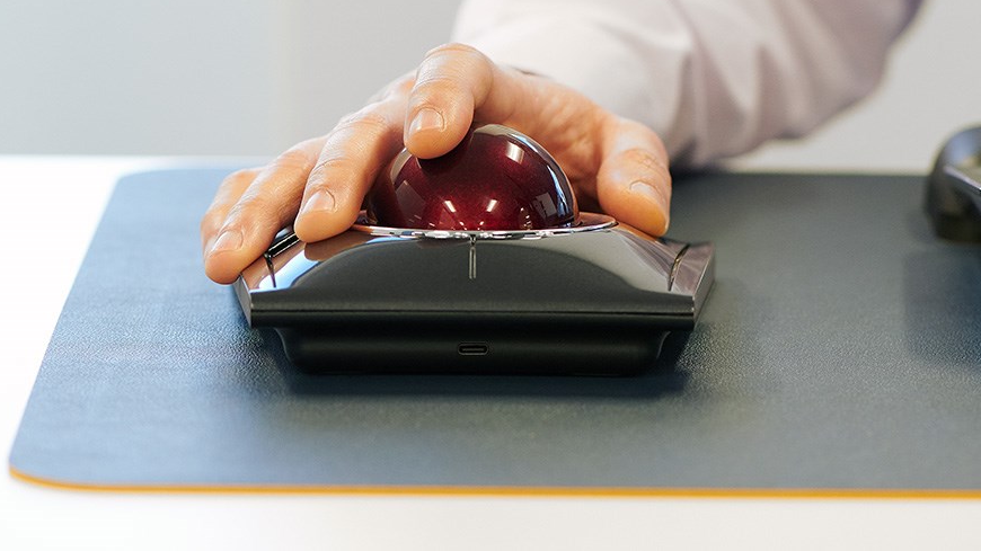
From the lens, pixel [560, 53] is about 783 millimetres away.
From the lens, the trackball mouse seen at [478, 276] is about 511 millimetres away.
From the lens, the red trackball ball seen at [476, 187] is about 559 millimetres away.
